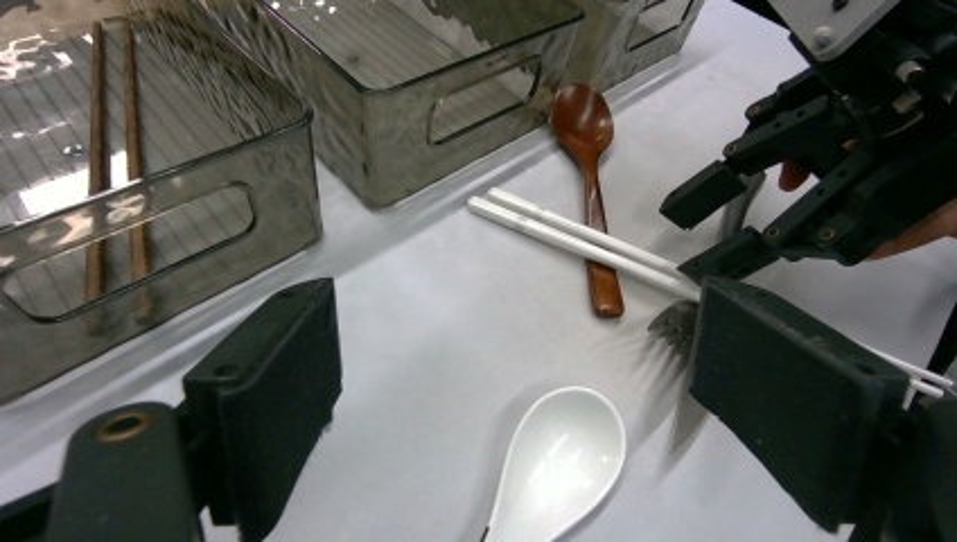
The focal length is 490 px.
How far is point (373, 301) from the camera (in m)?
0.238
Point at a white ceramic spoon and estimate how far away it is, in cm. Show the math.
Location: (567, 450)
Edge pixels: (506, 457), (611, 486)
Apparent size = sqrt((611 - 506)^2 + (486 - 457)^2) = 109 px
True size ≈ 4.2 cm
Depth = focal length * true size / apparent size = 490 * 4.2 / 109 = 18.9 cm
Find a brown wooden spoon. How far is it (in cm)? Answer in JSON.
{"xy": [583, 127], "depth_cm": 31.8}
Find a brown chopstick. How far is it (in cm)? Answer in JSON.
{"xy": [141, 254], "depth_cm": 22.4}
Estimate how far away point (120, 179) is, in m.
0.255
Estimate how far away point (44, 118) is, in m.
0.274
